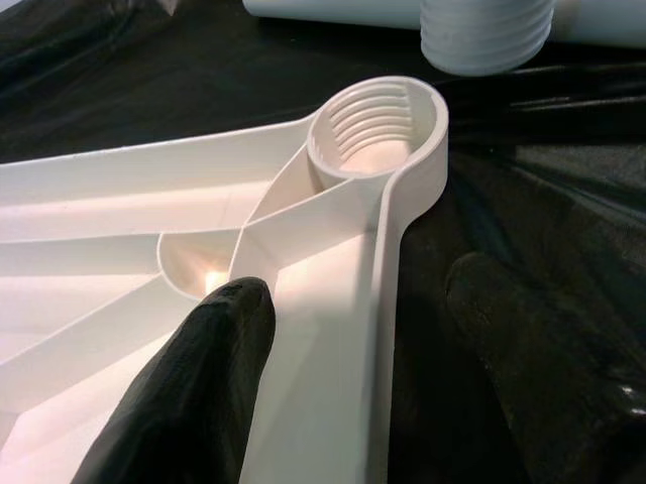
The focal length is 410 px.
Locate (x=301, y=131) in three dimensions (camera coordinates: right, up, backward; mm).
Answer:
(-10, 44, -162)

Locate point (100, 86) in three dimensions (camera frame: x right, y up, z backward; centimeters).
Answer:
(-15.4, 10.6, -27.4)

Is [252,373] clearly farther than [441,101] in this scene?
No

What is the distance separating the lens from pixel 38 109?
0.913 ft

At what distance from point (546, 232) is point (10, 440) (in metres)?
0.21

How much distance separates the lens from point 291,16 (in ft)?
0.81

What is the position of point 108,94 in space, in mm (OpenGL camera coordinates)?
(-144, 98, -266)

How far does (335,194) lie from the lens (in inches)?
5.33

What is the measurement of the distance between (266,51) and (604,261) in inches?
8.20

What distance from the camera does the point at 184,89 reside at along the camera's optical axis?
24.7 cm

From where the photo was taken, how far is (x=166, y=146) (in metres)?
0.18

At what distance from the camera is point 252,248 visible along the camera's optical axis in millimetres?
150

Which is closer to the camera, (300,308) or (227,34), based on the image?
(300,308)

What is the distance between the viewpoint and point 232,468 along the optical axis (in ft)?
0.22

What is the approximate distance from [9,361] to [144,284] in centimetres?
6.2

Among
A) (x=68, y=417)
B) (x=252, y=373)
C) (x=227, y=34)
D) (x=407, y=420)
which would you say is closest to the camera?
(x=252, y=373)

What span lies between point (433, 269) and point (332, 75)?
0.412 ft

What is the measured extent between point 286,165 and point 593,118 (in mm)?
119

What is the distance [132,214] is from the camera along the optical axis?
0.20 metres

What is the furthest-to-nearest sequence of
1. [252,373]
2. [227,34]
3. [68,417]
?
[227,34] → [68,417] → [252,373]

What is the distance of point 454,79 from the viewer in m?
0.18

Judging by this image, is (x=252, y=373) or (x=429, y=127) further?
(x=429, y=127)

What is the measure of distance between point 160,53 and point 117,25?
6.2 cm
